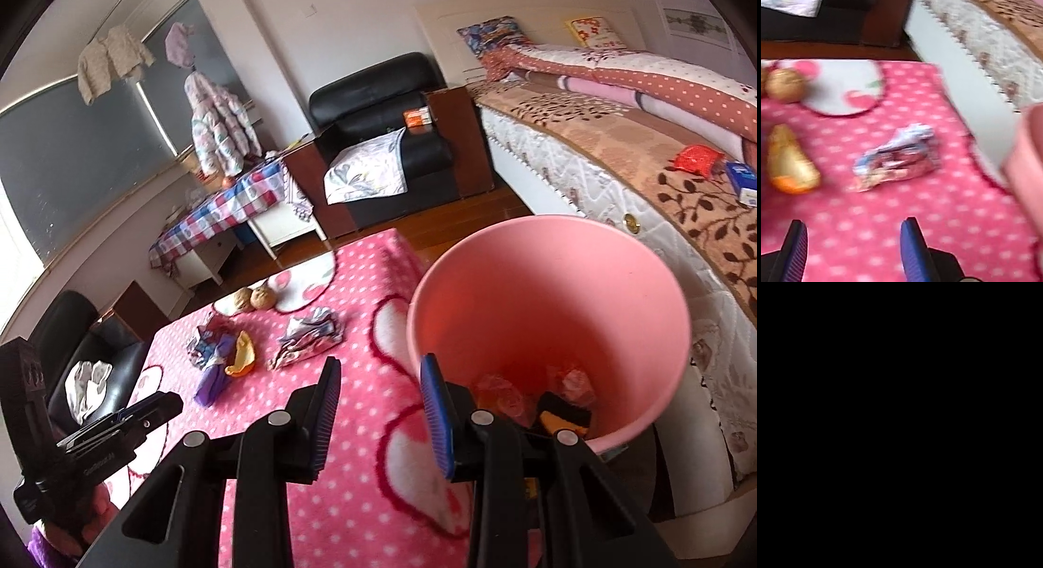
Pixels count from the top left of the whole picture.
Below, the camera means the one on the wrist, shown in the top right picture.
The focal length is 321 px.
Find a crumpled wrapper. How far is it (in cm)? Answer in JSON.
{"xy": [895, 153], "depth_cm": 25.8}
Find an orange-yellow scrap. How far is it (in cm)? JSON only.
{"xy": [791, 164], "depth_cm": 24.2}
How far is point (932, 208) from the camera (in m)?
0.247
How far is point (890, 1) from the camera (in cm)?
127.7
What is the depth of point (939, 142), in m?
0.300
